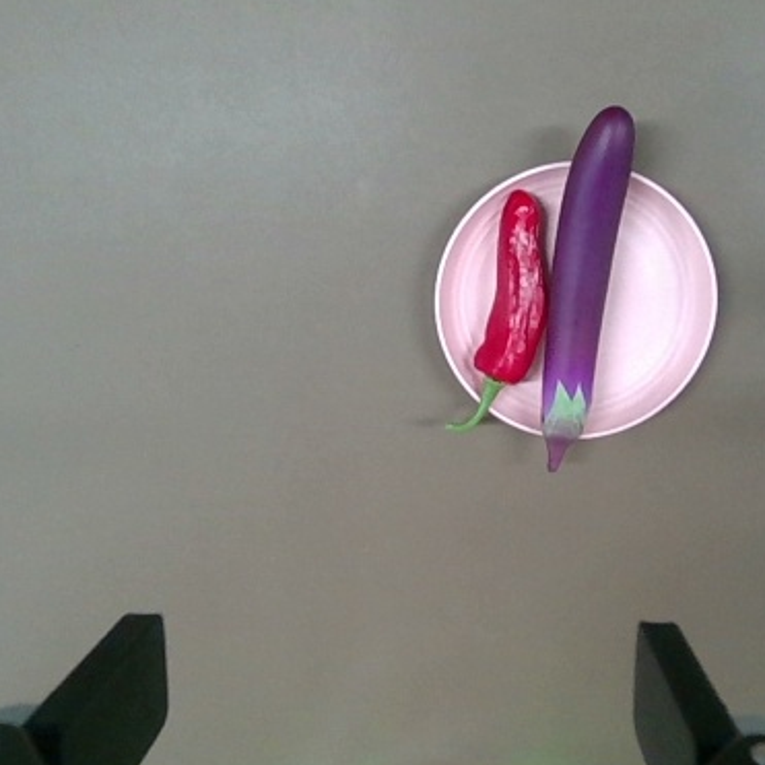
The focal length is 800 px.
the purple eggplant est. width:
3.6cm
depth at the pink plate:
58.4cm
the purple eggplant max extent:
25.2cm
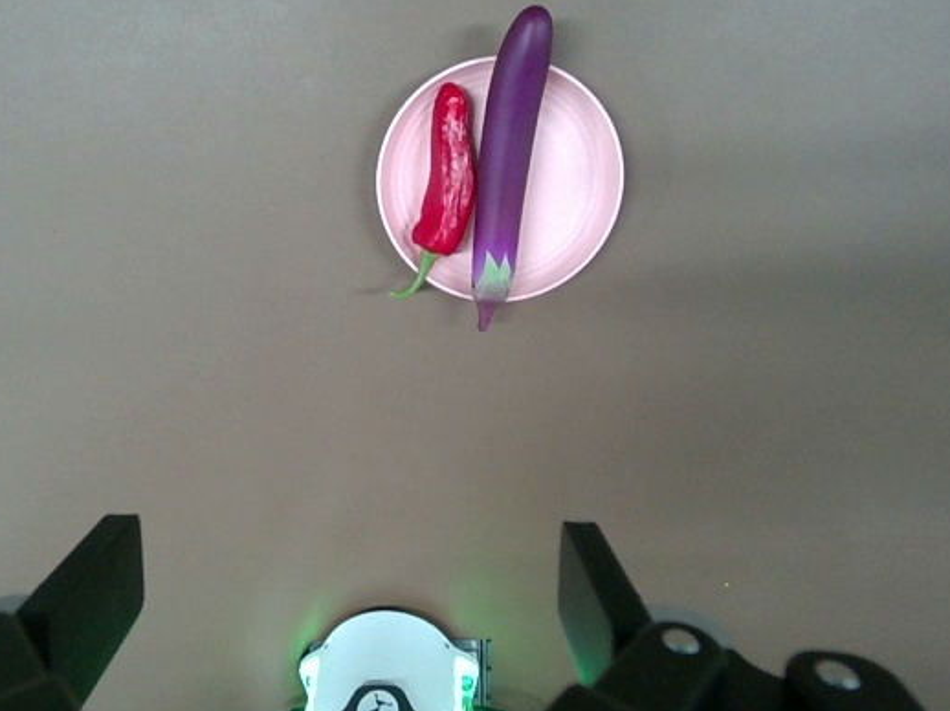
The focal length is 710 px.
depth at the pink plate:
58.7cm
